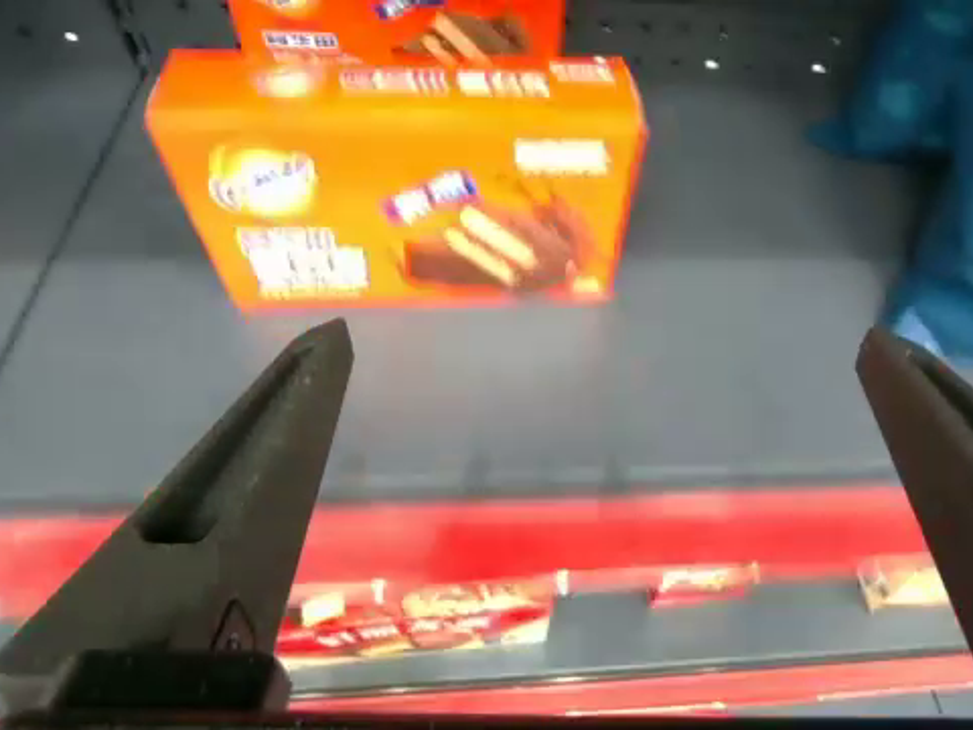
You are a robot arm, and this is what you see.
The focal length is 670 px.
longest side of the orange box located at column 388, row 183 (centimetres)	18
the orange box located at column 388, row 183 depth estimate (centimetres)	26
